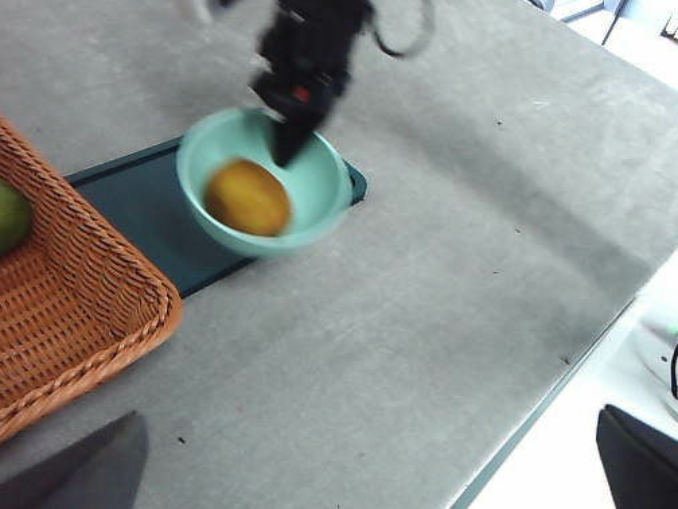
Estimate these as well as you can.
Quick one: the spot at (589, 313) or the spot at (428, 508), which is farther out from the camera? Tell me briefly.

That would be the spot at (589, 313).

Need the closer of the spot at (124, 494) and the spot at (291, 96) to the camera. Tell me briefly.

It's the spot at (124, 494).

camera to the spot at (657, 504) distance pls
Tell me briefly.

The camera is 9.5 cm from the spot at (657, 504).

Are the camera and the spot at (536, 111) less than 50 cm apart? Return a boolean.

False

camera to the spot at (658, 377) distance pls
Tell me briefly.

52.1 cm, roughly.

Taking depth into account, what's the distance between the spot at (657, 504) and the spot at (291, 96)? Tell me briefly.

~43.7 cm

Give me the direct distance from the spot at (589, 313) to the spot at (124, 494). Tell me briefly.

It's about 52.9 cm.

